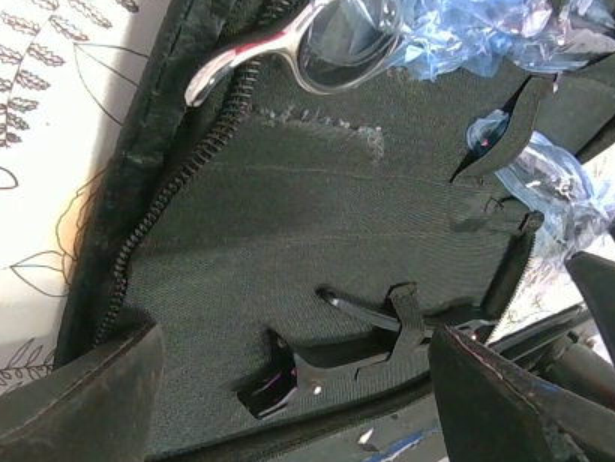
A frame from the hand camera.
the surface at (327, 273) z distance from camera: 0.189 meters.
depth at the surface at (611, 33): 0.178 meters.
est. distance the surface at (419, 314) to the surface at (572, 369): 0.279 meters.
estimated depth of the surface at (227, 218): 0.145 meters.
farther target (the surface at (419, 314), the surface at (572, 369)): The surface at (572, 369).
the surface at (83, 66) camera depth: 0.105 meters.
